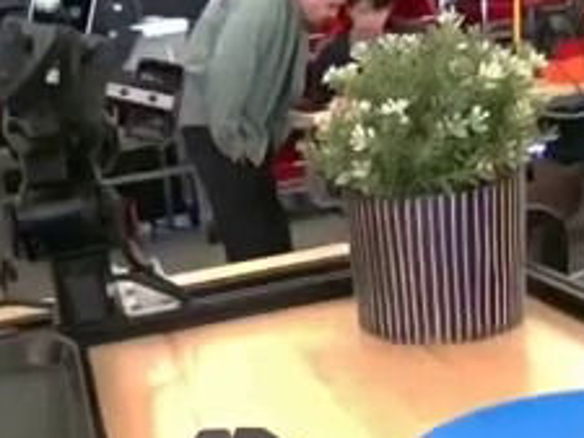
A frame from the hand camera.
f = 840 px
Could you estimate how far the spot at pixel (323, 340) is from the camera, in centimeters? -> Somewhere near 66.8 centimeters.
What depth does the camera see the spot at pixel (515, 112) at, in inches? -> Approximately 23.7 inches.
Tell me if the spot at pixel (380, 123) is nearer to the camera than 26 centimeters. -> No.
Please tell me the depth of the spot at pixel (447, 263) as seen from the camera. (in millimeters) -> Roughly 620 millimeters from the viewpoint.
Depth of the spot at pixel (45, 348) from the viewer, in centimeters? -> 68.1 centimeters from the camera.
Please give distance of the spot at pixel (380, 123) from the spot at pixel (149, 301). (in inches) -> 10.9 inches or so.
